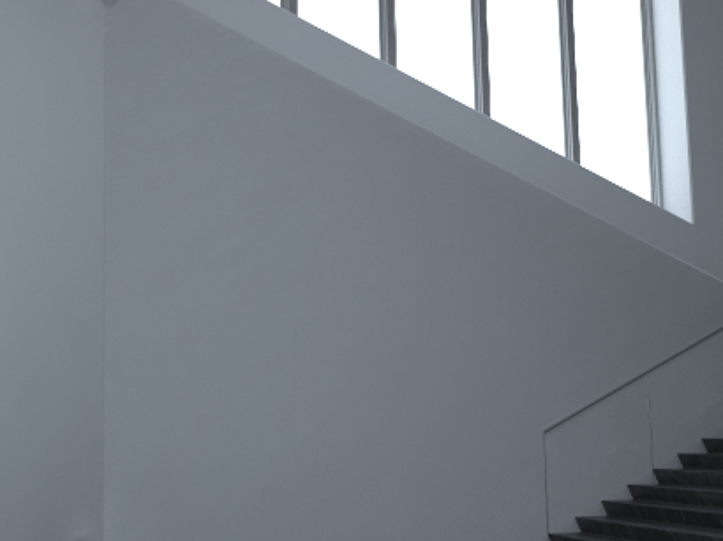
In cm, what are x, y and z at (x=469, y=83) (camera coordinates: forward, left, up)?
(1862, -127, 221)

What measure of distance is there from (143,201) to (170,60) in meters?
1.52

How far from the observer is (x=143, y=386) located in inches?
608

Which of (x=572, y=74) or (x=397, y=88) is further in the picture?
(x=572, y=74)

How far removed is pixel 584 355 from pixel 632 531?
2.37m

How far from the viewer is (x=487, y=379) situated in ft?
57.7

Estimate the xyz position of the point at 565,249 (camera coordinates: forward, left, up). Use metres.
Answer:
(18.32, -2.30, 0.26)

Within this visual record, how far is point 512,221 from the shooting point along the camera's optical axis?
18.0 m

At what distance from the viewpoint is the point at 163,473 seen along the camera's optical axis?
1547cm

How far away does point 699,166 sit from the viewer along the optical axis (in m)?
19.5

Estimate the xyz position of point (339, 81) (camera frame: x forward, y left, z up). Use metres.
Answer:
(16.97, 0.24, 2.04)

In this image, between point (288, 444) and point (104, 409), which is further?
point (288, 444)

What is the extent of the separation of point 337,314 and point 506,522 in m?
3.02

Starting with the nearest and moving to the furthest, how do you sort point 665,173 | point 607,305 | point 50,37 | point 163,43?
point 50,37
point 163,43
point 607,305
point 665,173

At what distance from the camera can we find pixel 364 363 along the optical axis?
55.1 feet

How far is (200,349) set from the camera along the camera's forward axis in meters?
15.8

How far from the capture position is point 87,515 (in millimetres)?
14776

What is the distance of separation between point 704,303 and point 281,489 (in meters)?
6.09

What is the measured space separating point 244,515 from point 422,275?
10.9 feet

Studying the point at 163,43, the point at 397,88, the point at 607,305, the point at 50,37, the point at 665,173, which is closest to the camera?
the point at 50,37

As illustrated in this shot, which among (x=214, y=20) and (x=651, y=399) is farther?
(x=651, y=399)

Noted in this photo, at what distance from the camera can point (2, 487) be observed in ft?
43.5

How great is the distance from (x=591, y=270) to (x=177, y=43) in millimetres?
5660
